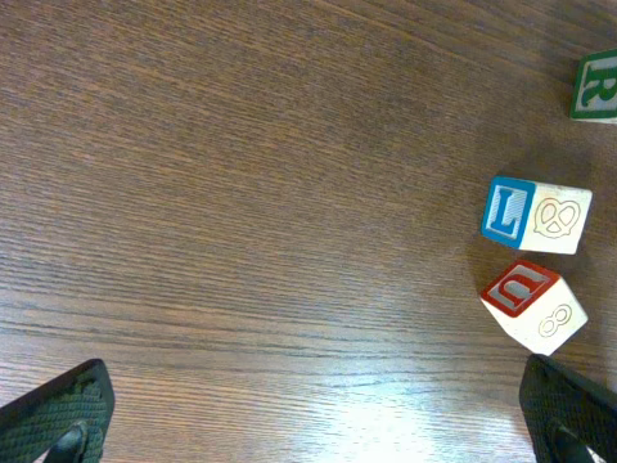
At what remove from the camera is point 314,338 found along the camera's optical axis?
205mm

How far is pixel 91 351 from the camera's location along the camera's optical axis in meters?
0.19

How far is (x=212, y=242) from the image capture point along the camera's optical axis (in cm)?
18.5

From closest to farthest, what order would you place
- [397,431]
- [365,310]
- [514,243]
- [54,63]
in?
[54,63] → [514,243] → [365,310] → [397,431]

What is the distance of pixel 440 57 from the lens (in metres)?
0.18

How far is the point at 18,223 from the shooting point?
169 mm

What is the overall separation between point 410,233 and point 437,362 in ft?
0.25

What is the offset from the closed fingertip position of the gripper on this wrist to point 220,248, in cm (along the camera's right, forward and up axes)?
(-4.1, 9.1, 2.6)

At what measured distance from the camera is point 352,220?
0.20 meters

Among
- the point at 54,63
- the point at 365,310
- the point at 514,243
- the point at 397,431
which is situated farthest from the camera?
the point at 397,431

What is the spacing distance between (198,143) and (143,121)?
2.3 cm

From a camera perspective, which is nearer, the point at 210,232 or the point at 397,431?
the point at 210,232

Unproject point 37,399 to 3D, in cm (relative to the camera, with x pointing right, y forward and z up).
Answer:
(-4.7, 7.3, -2.9)

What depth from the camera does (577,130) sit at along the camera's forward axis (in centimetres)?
20.6

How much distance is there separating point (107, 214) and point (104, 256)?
1.8cm

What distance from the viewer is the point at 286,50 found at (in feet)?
0.57

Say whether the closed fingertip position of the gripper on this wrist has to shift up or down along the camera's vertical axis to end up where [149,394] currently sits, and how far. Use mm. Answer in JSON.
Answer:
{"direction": "down", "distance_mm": 42}

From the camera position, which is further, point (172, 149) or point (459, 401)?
point (459, 401)

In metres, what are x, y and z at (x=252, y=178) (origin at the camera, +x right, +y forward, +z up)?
(-0.024, 0.182, 0.023)

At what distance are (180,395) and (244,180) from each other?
10.6 cm

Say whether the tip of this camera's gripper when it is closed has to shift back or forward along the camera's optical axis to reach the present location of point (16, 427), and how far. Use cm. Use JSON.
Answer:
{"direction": "back", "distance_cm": 2.9}

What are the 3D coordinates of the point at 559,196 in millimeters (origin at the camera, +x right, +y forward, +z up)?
(109, 176, 15)

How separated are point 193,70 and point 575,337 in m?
0.25

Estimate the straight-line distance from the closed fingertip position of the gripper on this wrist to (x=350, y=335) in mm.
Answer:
116

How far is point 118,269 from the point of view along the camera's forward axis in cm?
18.0

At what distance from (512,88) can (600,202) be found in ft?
0.28

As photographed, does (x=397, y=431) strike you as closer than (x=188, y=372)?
No
